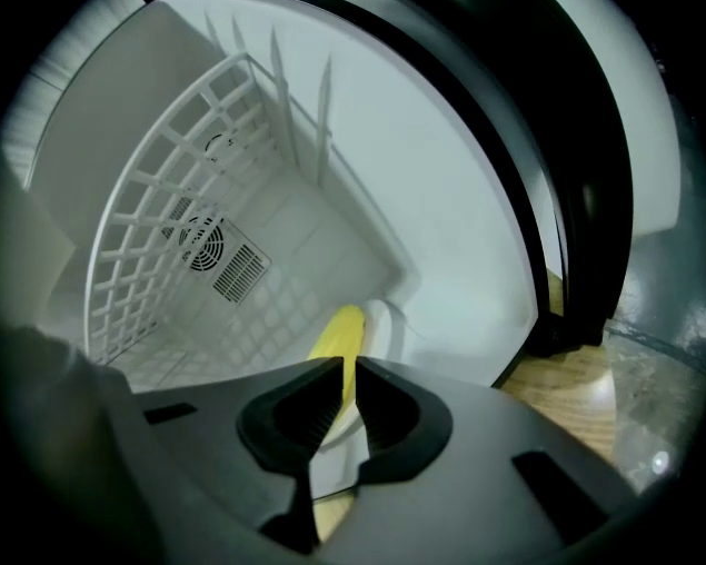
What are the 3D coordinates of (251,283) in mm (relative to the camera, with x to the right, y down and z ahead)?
(-154, 1, 232)

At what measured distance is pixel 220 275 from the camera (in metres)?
0.217

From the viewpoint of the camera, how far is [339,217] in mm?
230

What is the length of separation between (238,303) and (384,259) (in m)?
0.236

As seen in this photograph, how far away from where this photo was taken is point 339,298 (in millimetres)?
262

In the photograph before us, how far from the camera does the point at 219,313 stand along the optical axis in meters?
0.229

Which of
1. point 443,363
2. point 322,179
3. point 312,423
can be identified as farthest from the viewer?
point 322,179

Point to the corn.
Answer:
(337, 334)

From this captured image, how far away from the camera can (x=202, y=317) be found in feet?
0.729

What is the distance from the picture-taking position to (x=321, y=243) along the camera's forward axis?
23.8 centimetres

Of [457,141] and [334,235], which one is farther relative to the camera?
[334,235]

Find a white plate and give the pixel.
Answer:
[383, 318]

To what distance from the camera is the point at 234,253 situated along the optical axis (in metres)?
0.215

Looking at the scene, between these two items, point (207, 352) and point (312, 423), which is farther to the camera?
point (207, 352)

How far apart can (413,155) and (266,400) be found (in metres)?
0.120

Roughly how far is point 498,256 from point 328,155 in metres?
0.134

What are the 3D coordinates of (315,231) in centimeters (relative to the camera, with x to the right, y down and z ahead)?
(-5.4, -7.3, 23.2)

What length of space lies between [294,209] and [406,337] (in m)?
0.217

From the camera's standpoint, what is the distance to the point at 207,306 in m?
0.221
